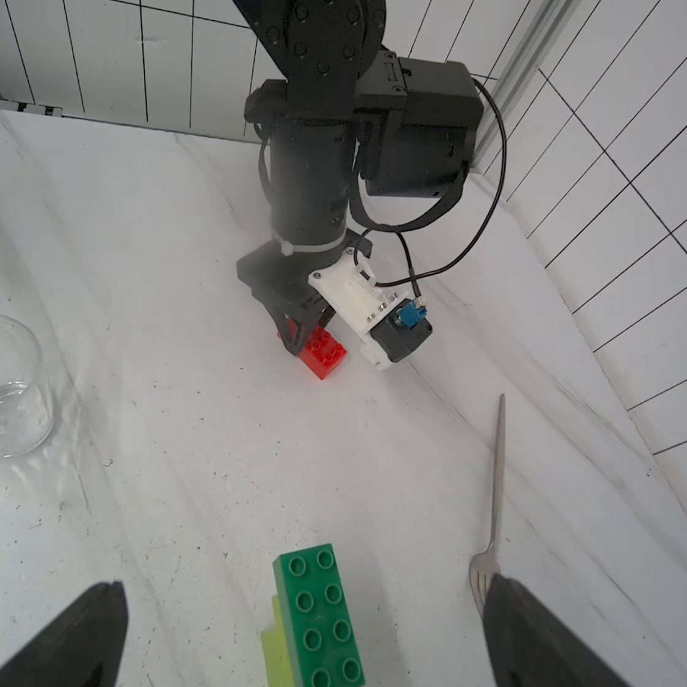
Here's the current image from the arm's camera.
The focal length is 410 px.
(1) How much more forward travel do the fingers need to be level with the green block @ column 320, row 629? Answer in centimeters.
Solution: 7.4 cm
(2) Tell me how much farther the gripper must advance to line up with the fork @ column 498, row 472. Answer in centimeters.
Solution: 25.3 cm
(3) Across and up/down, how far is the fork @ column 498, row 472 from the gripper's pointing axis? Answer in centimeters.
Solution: 18.5 cm right, 17.2 cm down
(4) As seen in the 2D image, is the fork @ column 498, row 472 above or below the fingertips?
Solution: above
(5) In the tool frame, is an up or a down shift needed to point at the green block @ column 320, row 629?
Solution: down
